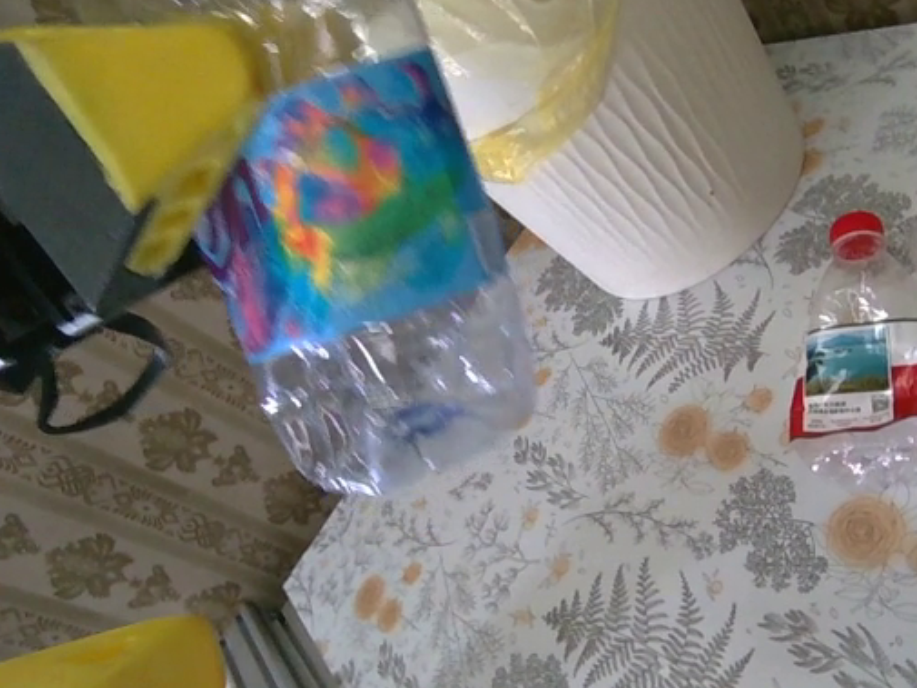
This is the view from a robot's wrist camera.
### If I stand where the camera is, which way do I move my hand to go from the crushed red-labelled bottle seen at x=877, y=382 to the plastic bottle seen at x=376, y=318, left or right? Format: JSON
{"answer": "left"}

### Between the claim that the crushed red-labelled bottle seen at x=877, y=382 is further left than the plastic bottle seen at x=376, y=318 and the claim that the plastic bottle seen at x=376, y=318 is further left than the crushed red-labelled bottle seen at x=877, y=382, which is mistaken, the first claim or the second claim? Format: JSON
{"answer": "the first claim"}

